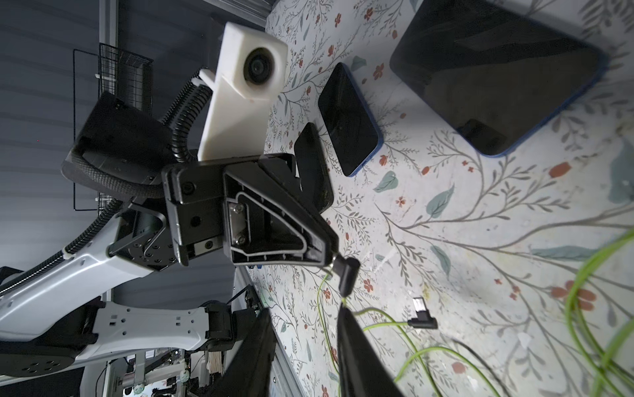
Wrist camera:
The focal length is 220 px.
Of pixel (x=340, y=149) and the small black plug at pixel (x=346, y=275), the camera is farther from pixel (x=340, y=149).
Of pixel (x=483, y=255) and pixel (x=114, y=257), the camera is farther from pixel (x=114, y=257).
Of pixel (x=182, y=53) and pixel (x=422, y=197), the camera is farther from pixel (x=182, y=53).
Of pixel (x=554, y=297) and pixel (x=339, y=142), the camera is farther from pixel (x=339, y=142).
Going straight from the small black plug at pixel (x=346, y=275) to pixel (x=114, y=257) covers 242 millimeters.
